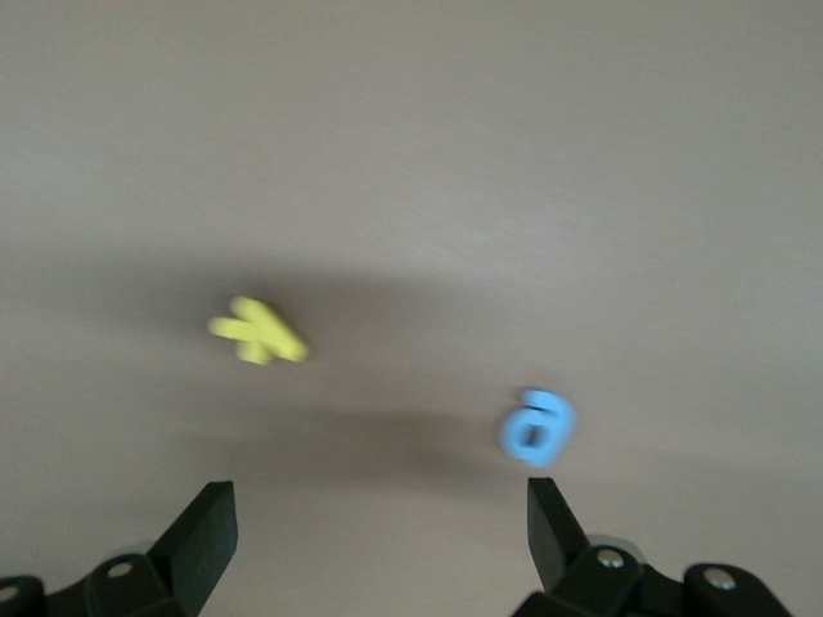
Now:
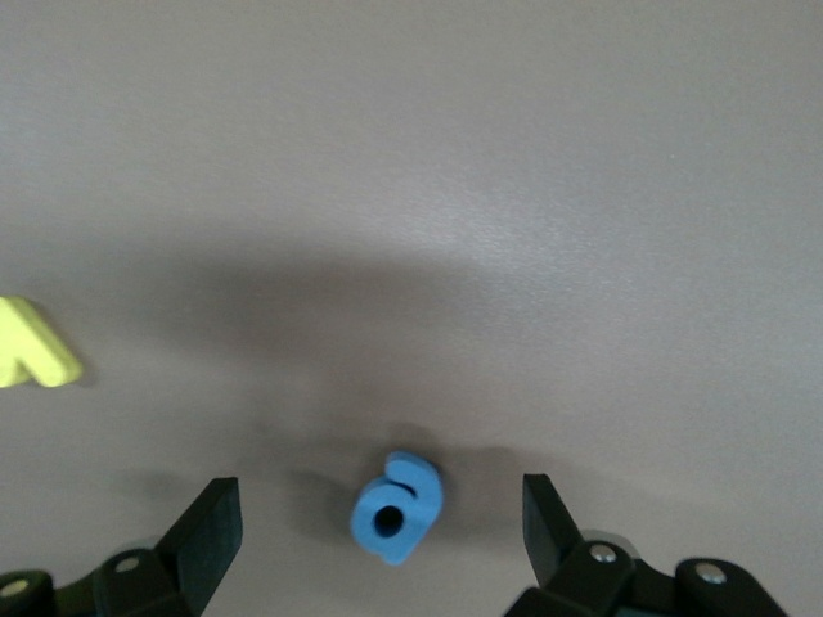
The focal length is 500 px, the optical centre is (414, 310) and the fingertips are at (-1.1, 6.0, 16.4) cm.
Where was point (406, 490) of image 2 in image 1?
[544, 413]
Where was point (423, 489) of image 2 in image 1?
[559, 411]
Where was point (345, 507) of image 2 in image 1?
[496, 430]
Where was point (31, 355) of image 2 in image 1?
[278, 341]
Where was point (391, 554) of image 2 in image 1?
[538, 458]
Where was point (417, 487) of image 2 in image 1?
[553, 410]
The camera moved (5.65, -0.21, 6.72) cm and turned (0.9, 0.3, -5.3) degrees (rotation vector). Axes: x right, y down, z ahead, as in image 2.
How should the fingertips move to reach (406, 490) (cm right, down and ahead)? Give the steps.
Match in image 1: (544, 413)
Lens distortion: small
With the camera's turn undone = (544, 413) rotated by (-0.9, -0.3, 5.3) degrees = (531, 433)
Shift in x = 531 - 406 = 125 px
Pixels from centre = 531 - 414 = 117 px
Depth = (focal length · move right - pixels from centre · move ahead) / shift = (500 · 5.65 - 117 · 6.72) / 125 = (2825 - 786.24) / 125 = 2038.76 / 125 = 16.3 cm
Right of the camera = (x - centre x) · depth / focal length = (406 - 414) · 16.3 / 500 = -0.3 cm
Down from the camera = (y - centre y) · depth / focal length = (490 - 310) · 16.3 / 500 = 5.9 cm
From the fingertips = (right, down, depth) - fingertips = (-0.3, 5.9, 16.3) - (-1.1, 6.0, 16.4) = (0.8, -0.1, -0.1) cm
Is that point where the fingertips would close? yes
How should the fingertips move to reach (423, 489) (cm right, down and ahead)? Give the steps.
Match in image 1: (559, 411)
Lens distortion: small
With the camera's turn undone = (559, 411) rotated by (-0.9, -0.3, 5.3) degrees = (546, 432)
Shift in x = 546 - 423 = 123 px
Pixels from centre = 546 - 414 = 132 px
Depth = (focal length · move right - pixels from centre · move ahead) / shift = (500 · 5.65 - 132 · 6.72) / 123 = (2825 - 887.04) / 123 = 1937.96 / 123 = 15.8 cm
Right of the camera = (x - centre x) · depth / focal length = (423 - 414) · 15.8 / 500 = 0.3 cm
Down from the camera = (y - centre y) · depth / focal length = (489 - 310) · 15.8 / 500 = 5.7 cm
From the fingertips = (right, down, depth) - fingertips = (0.3, 5.7, 15.8) - (-1.1, 6.0, 16.4) = (1.4, -0.3, -0.6) cm
Is that point where the fingertips would close? yes
